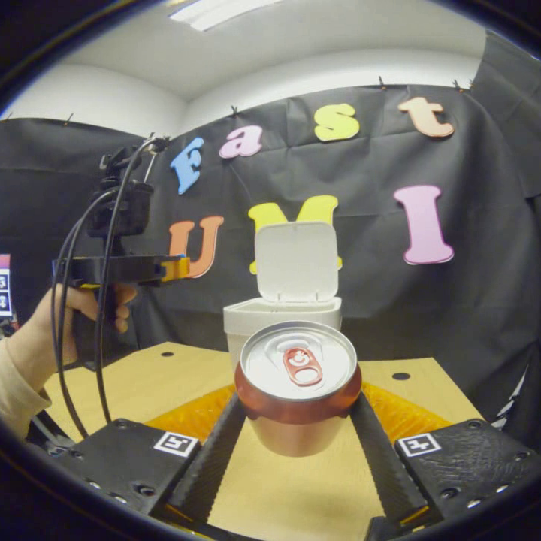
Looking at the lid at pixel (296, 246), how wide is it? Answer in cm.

About 18.4 centimeters.

